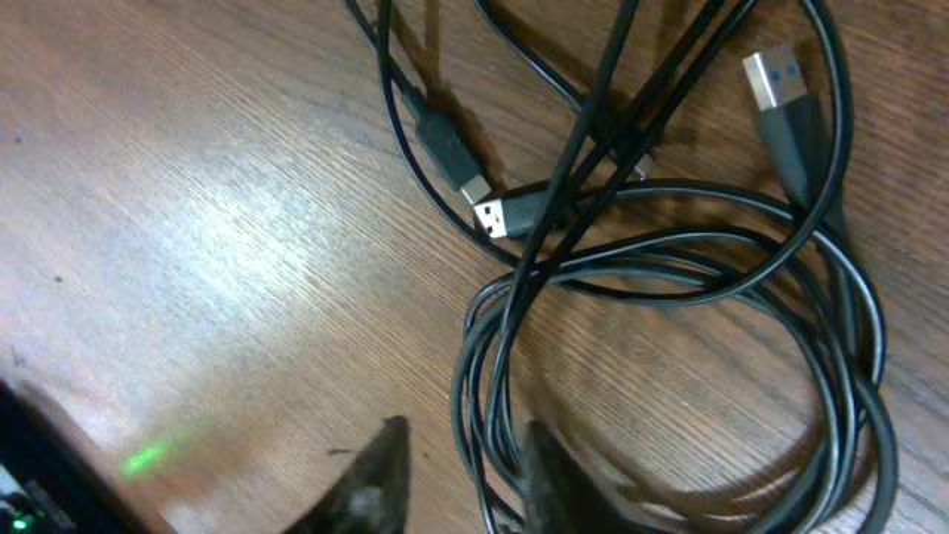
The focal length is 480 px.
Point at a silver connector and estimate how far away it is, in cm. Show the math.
Pixel: (773, 68)
Edges: (765, 50), (785, 103)
Span in pixels = √((785 - 765)² + (103 - 50)²) = 57 px
True span ≈ 1.3 cm
Depth = focal length × true span / span in pixels = 480 × 1.3 / 57 = 10.9 cm
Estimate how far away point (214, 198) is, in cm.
21.2
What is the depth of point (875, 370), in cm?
11.7
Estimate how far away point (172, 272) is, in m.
0.237
